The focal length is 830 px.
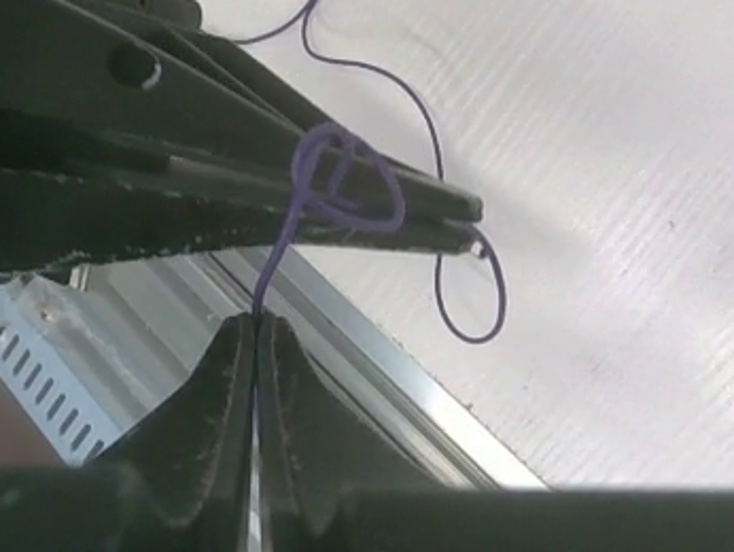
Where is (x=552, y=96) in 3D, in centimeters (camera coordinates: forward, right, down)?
(32.6, 7.0, -6.9)

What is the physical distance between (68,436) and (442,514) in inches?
16.25

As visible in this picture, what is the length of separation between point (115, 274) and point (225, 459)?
33.7 centimetres

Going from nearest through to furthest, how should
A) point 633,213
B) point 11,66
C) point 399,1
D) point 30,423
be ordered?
point 11,66 < point 633,213 < point 399,1 < point 30,423

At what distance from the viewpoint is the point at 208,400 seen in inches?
3.88

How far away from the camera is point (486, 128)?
33.5cm

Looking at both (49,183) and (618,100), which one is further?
(618,100)

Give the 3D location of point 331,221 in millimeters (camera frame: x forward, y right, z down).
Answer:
(162, -7, -11)

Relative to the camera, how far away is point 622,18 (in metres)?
0.32

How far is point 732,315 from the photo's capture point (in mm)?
305

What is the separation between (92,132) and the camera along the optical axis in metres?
0.14

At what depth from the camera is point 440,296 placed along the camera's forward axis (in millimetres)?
342

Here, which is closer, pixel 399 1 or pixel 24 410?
pixel 399 1

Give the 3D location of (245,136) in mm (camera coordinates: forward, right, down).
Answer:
(151, -23, -26)

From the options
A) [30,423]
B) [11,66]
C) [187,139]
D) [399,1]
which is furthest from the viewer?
[30,423]

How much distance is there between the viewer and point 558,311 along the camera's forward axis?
12.82 inches

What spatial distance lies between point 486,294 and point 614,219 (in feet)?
0.18

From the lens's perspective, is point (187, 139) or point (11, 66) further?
point (187, 139)

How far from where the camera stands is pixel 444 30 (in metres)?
0.34

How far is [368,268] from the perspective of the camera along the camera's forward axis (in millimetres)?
353

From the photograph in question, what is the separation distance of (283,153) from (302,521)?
0.12m

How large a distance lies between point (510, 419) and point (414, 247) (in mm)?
175

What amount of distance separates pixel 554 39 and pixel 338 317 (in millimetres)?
141
